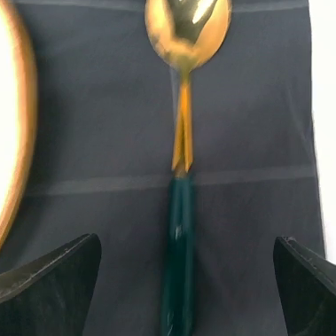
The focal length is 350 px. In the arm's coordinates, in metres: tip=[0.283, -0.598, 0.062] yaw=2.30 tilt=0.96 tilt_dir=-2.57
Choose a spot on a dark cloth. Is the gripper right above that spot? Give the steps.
Dark cloth: pixel (256, 118)
Spot straight below the gripper: (181, 241)
Error right in the image ≈ 0.037 m
Error up in the image ≈ 0.061 m
Image right, in the arm's axes = (cos(yaw), sin(yaw)) = (cos(2.30), sin(2.30)) = (-0.666, 0.746)
Image up, in the arm's axes = (-sin(yaw), cos(yaw)) = (-0.746, -0.666)
Move = error right × image right + error up × image up = 0.037 × (-0.666, 0.746) + 0.061 × (-0.746, -0.666) = (-0.070, -0.013) m
Goal = tip + move = (0.283, -0.598) + (-0.070, -0.013) = (0.213, -0.611) m
Distance to move = √((-0.070)² + (-0.013)²) = 0.071 m
Lined up (within 0.02 m)? 0.071 ≥ 0.02, so no
